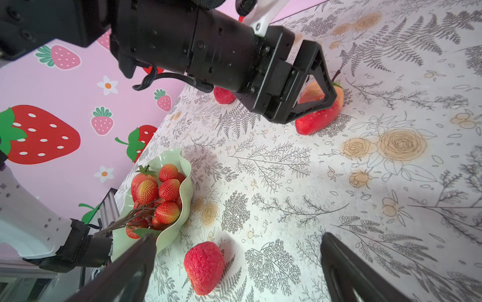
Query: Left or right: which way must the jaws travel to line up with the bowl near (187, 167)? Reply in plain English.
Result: The lateral correction needed for the bowl near (187, 167) is to the left.
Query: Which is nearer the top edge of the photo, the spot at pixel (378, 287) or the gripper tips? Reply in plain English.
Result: The gripper tips are nearer the top of the photo than the spot at pixel (378, 287).
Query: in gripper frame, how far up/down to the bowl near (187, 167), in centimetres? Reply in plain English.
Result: For the arm to point straight at the bowl near (187, 167), its up/down shift in the gripper's own frame is 9.6 cm down.
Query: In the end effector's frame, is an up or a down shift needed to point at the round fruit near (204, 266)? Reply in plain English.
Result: In the gripper's frame, pointing straight at the round fruit near (204, 266) requires the gripper to move down.
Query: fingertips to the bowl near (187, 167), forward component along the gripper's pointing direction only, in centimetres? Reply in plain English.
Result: In the gripper's forward direction, the gap from the tips to the bowl near (187, 167) measures 22.0 cm.
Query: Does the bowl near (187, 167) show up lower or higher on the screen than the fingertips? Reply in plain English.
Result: In the picture, the bowl near (187, 167) appears higher than the fingertips.
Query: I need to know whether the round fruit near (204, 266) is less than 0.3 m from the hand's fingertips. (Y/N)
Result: Y
